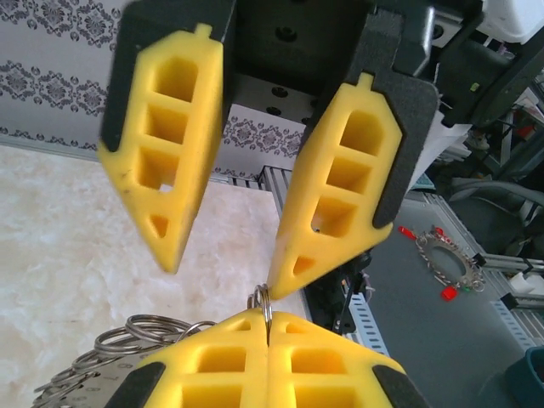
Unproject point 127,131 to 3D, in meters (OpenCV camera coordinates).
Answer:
(-0.036, -0.020, 0.087)

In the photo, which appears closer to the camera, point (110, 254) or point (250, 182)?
point (110, 254)

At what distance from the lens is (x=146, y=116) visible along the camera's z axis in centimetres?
8.8

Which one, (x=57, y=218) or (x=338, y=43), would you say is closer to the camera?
(x=338, y=43)

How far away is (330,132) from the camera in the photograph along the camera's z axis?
0.293 feet

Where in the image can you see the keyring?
[264, 299]

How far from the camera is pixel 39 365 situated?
354 millimetres

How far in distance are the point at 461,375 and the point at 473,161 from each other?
3691 mm

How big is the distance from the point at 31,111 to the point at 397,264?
777mm

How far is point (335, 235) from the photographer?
3.90 inches

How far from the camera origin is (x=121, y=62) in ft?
0.280

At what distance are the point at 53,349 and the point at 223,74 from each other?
40.4 centimetres

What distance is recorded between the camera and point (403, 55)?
0.089m

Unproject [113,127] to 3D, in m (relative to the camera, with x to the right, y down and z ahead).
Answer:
(-0.040, -0.021, 0.087)

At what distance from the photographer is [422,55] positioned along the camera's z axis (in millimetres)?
89

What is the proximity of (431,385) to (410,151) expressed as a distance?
0.554 m

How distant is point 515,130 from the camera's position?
3424 millimetres
